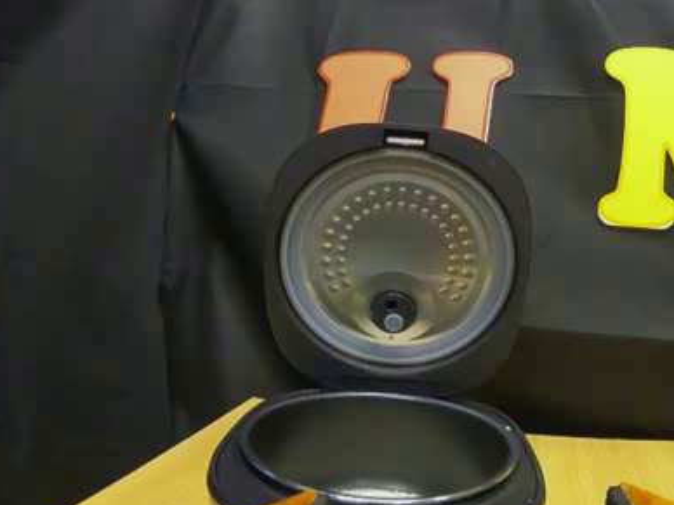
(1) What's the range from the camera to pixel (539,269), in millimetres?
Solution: 703
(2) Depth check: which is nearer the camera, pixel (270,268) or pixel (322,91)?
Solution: pixel (270,268)
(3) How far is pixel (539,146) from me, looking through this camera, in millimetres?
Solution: 714
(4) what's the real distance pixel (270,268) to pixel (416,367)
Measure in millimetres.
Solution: 156
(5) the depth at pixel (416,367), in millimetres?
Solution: 458
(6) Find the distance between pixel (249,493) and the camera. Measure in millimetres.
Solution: 292
